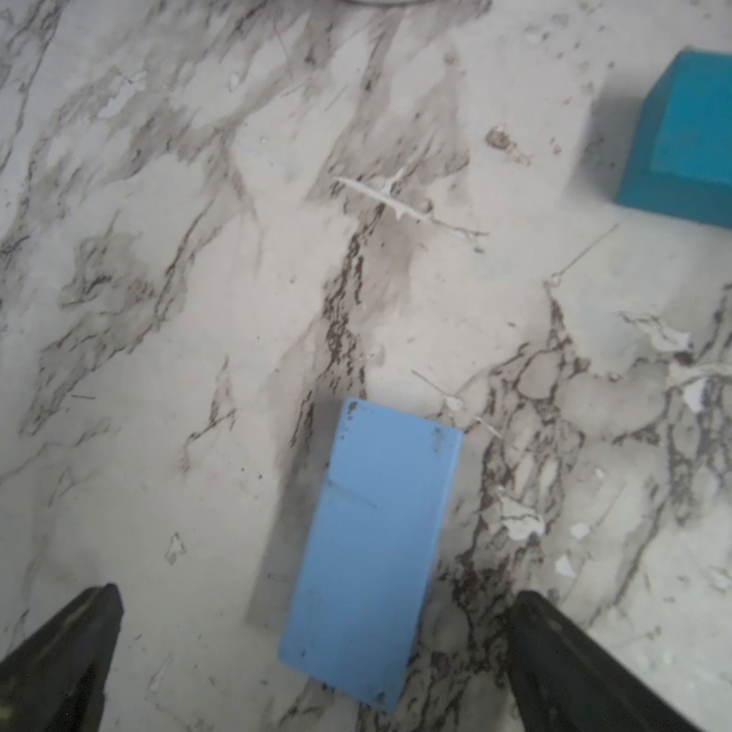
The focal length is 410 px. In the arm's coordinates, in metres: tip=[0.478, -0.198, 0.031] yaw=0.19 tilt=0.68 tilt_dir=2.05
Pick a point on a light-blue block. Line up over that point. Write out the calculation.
Light-blue block: pixel (376, 532)
Going straight down, the gripper lands at: (307, 603)
Offset right in the picture ~ 0.016 m
Offset up in the picture ~ 0.015 m
Picture right, in the arm's axes = (cos(yaw), sin(yaw)) = (cos(0.19), sin(0.19)) = (0.982, 0.189)
Picture up, in the arm's axes = (-sin(yaw), cos(yaw)) = (-0.189, 0.982)
Move = offset right * picture right + offset up * picture up = 0.016 * (0.982, 0.189) + 0.015 * (-0.189, 0.982) = (0.013, 0.018) m
New position = tip + move = (0.478, -0.198) + (0.013, 0.018) = (0.491, -0.180) m
Distance to move = sqrt(0.013**2 + 0.018**2) = 0.022 m
Already lined up (within 0.02 m)? 0.022 >= 0.02, so no
